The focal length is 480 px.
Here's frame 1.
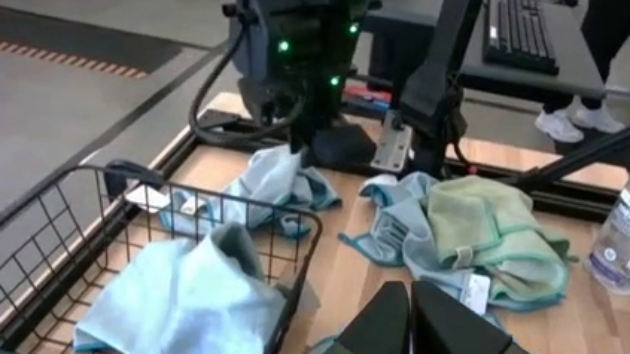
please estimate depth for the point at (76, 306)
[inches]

21.3 inches, roughly.

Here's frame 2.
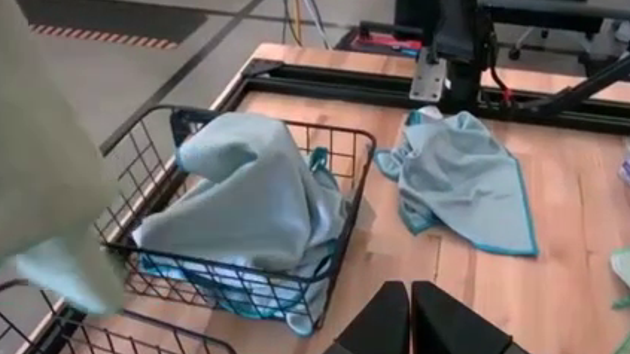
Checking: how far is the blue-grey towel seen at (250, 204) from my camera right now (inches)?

Approximately 17.2 inches.

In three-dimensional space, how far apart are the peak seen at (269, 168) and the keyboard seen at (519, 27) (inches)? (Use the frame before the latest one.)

Straight line: 30.2 inches.

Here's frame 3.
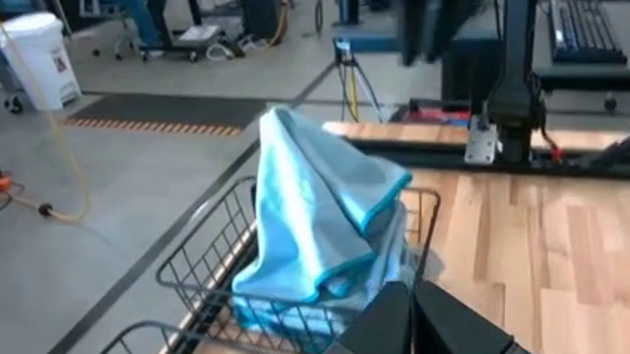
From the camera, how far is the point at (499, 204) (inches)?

29.8 inches or so.

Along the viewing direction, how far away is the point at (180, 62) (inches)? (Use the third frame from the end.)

About 126.6 inches.

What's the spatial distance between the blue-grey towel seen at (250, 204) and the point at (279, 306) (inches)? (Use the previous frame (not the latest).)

My estimate is 4.3 inches.

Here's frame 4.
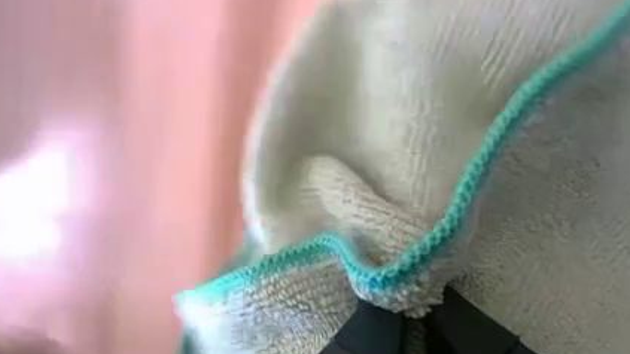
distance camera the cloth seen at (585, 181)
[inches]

Roughly 4.4 inches.

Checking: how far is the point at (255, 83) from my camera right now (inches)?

8.2 inches, roughly.

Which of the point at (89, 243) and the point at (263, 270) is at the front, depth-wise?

The point at (263, 270) sits closer.

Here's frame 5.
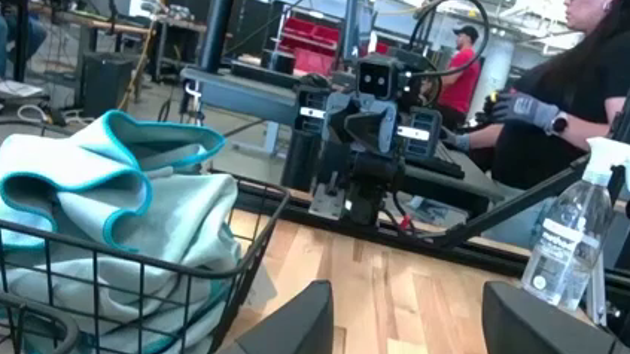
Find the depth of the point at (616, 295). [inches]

About 29.4 inches.

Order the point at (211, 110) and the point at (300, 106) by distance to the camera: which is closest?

The point at (300, 106), by the look of it.

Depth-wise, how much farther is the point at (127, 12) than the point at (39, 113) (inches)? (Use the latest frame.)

My estimate is 35.5 inches.

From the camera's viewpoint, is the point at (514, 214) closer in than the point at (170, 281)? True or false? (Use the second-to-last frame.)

True

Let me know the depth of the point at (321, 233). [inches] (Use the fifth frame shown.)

Somewhere near 29.5 inches.

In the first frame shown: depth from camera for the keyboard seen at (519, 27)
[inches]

Somewhere near 43.6 inches.

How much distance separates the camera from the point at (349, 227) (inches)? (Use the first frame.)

That's 26.2 inches.

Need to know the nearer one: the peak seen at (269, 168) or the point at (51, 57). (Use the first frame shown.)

The peak seen at (269, 168), it seems.

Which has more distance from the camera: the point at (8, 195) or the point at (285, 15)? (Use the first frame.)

The farther one is the point at (8, 195).

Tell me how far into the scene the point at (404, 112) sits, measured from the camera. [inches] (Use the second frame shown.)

I'd say 31.8 inches.

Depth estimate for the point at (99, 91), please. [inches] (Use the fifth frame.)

Depth: 189.5 inches.

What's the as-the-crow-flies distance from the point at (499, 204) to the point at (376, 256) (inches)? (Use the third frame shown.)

~13.5 inches

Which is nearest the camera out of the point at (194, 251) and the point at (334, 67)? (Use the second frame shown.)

Pretty sure it's the point at (194, 251).

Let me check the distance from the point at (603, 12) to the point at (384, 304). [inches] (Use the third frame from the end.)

It comes to 58.9 inches.

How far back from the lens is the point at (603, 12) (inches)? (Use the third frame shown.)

Roughly 50.2 inches.

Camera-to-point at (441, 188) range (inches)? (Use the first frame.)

Somewhere near 24.6 inches.

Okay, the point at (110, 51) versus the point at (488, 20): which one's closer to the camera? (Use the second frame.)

It looks like the point at (488, 20) is nearer.

